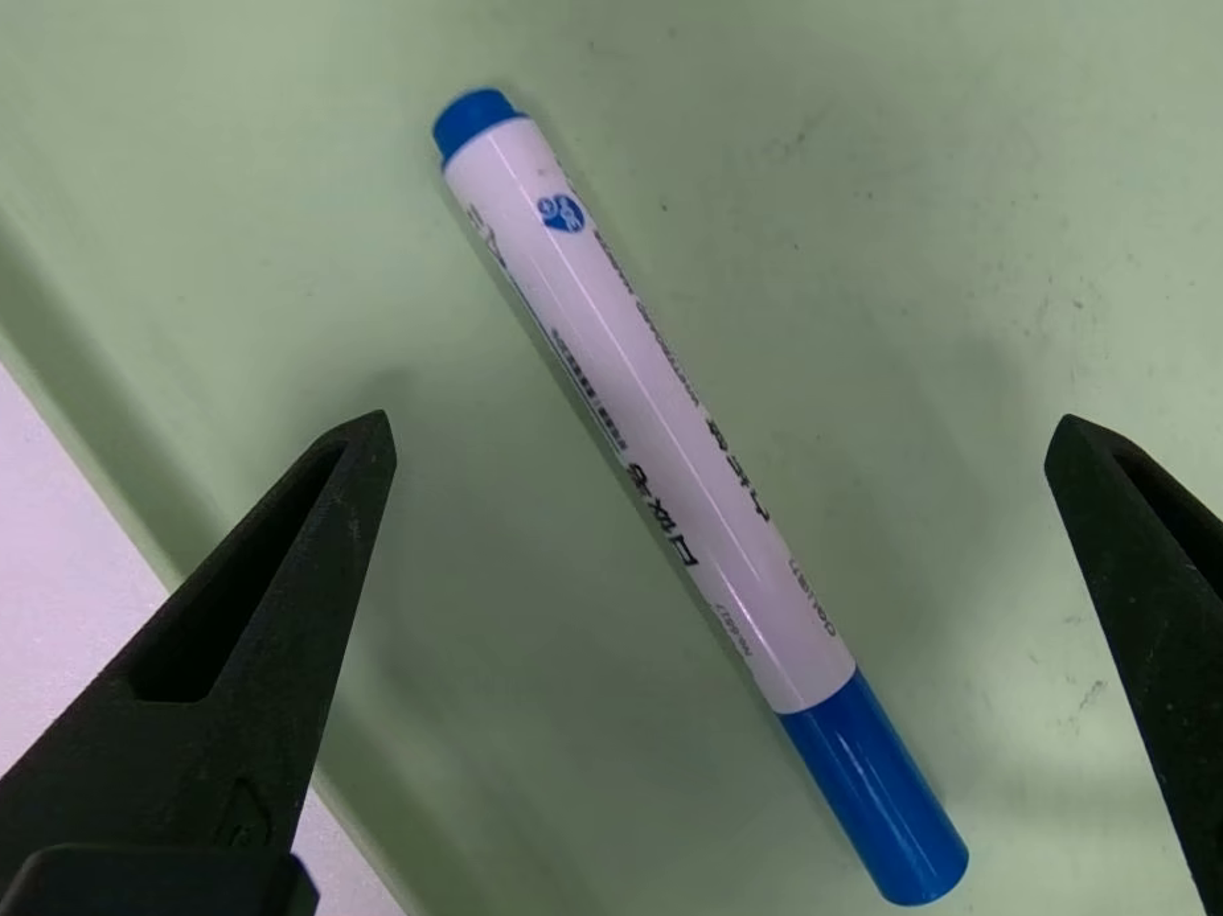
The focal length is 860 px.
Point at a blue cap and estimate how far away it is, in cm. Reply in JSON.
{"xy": [885, 808], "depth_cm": 13.7}
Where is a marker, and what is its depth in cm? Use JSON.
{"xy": [514, 193], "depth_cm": 12.5}
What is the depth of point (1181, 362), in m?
0.15
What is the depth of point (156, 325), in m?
0.14
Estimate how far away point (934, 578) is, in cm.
15.1
